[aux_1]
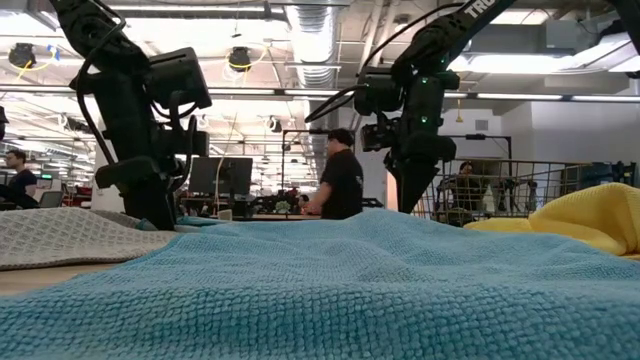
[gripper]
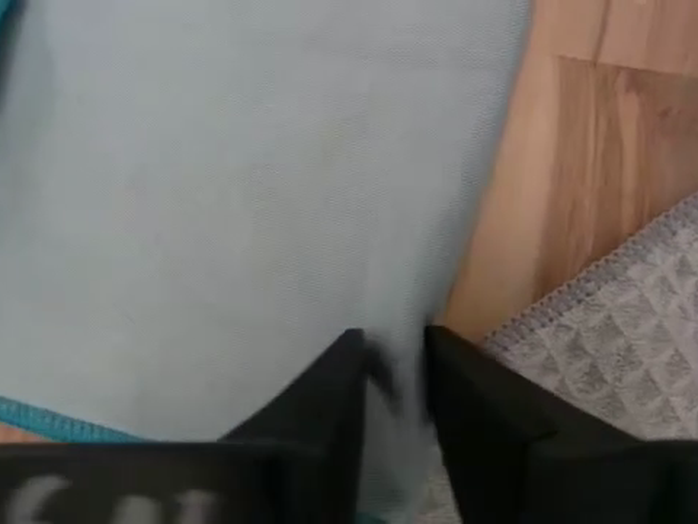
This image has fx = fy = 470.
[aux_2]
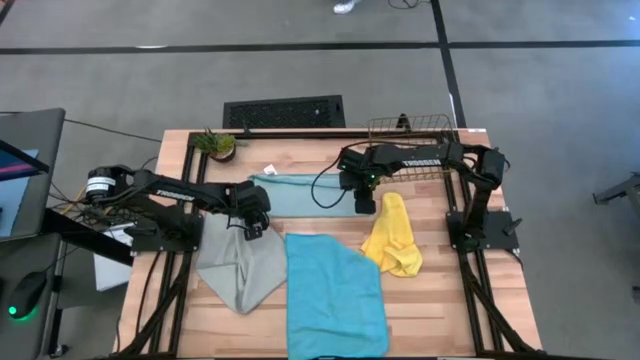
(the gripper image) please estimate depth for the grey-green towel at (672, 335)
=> 9.4 cm
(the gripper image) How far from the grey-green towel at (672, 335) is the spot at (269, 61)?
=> 10.3 cm
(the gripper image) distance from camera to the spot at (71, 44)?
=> 11.0 cm
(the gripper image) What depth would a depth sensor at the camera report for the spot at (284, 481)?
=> 3.5 cm
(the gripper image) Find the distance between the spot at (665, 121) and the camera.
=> 9.9 cm
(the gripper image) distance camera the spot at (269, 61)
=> 10.5 cm
